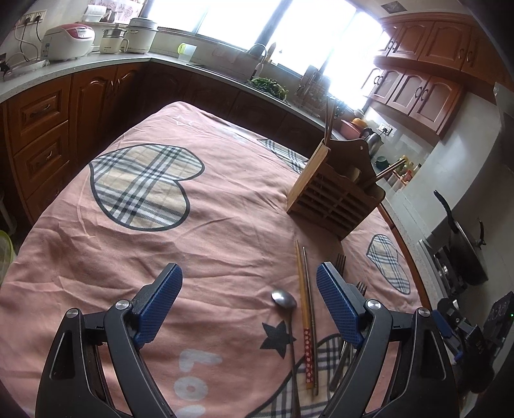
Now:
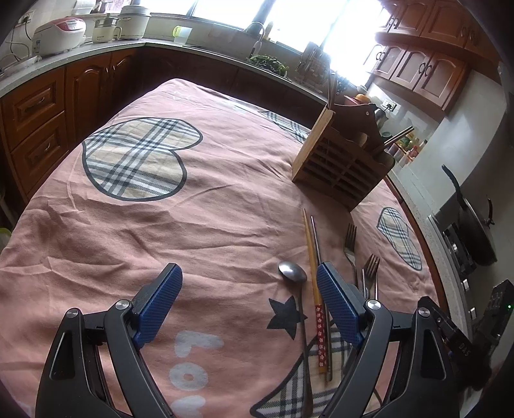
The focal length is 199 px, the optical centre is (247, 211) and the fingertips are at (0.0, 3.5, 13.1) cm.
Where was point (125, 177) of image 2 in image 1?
[132, 206]
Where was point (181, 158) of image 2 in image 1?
[184, 189]
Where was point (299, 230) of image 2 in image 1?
[292, 260]
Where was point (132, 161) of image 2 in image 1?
[139, 190]
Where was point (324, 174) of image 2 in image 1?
[317, 207]
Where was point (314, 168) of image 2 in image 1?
[308, 201]
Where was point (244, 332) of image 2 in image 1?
[240, 352]
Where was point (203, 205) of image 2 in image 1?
[205, 237]
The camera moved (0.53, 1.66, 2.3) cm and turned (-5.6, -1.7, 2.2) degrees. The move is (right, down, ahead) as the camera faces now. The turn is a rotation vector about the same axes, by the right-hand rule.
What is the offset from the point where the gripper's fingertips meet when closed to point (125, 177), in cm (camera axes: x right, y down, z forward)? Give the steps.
Match in image 1: (132, 206)
Lens distortion: too large to triangulate
Estimated depth ≈ 19.4 cm
Right of the camera ≈ -14.0 cm
Down from the camera ≈ -3.8 cm
From the fingertips = (right, down, depth) − fingertips = (-14.0, -3.8, 19.4) − (0.0, 3.5, 13.1) = (-14.0, -7.3, 6.3) cm
Is that point where the fingertips would close? no
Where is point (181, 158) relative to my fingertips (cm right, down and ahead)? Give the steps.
Match in image 1: (184, 189)
Lens distortion: too large to triangulate
Estimated depth ≈ 25.3 cm
Right of the camera ≈ -8.9 cm
Down from the camera ≈ -7.2 cm
From the fingertips = (right, down, depth) − fingertips = (-8.9, -7.2, 25.3) − (0.0, 3.5, 13.1) = (-8.9, -10.7, 12.2) cm
Is that point where the fingertips would close? no
